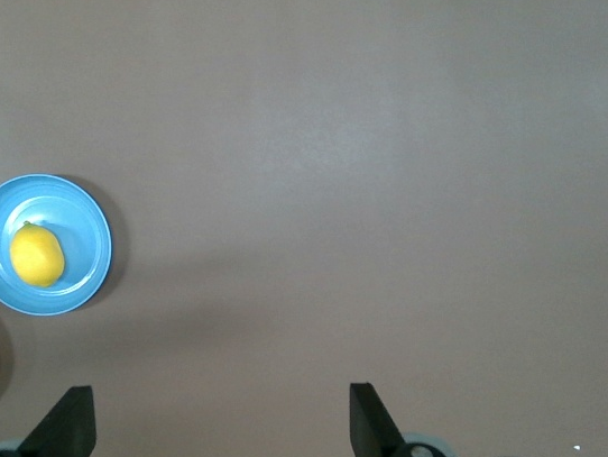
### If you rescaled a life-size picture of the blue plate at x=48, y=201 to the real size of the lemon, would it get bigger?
no

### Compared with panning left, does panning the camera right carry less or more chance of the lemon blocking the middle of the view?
less

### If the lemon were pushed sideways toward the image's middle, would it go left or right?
right

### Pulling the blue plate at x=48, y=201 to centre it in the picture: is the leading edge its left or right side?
right

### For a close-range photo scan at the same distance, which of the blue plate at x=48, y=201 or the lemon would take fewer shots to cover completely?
the lemon

